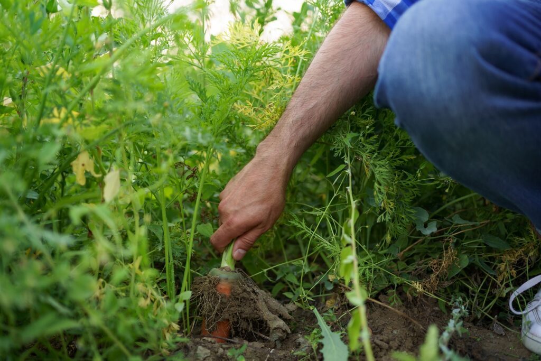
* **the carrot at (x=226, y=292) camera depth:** 106 centimeters
